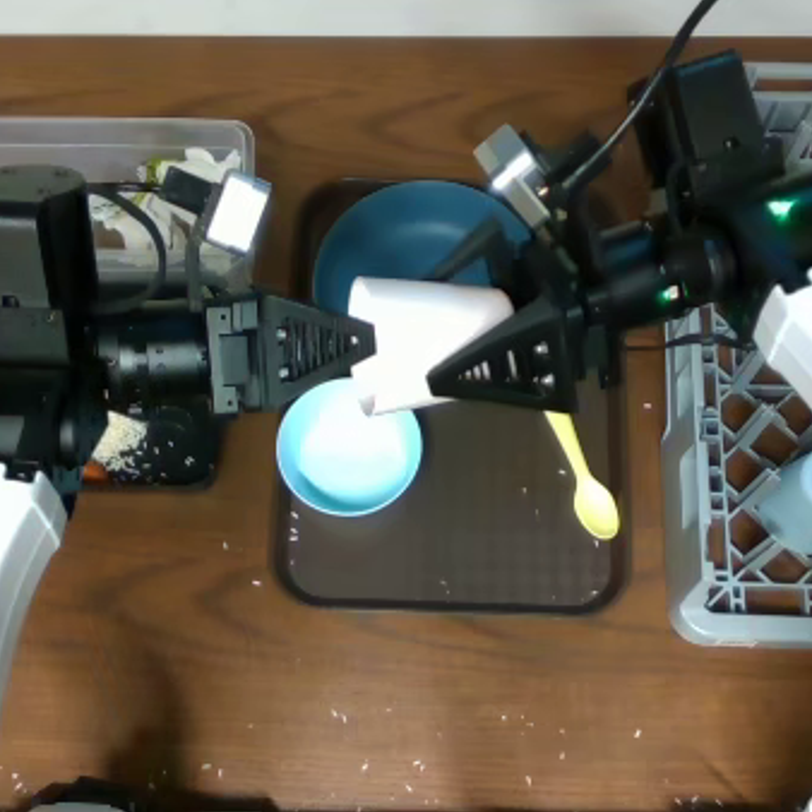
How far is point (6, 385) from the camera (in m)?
0.512
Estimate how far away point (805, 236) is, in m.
0.506
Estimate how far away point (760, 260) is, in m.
0.502
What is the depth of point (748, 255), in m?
0.508
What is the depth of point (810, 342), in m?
0.492
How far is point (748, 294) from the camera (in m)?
0.521
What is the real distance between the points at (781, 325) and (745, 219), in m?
0.053
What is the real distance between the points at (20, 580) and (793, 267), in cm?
37.6
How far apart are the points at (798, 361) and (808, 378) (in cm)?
0.9
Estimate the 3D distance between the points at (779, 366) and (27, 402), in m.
0.355
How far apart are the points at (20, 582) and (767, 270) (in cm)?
36.5
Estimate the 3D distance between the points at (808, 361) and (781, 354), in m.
0.019
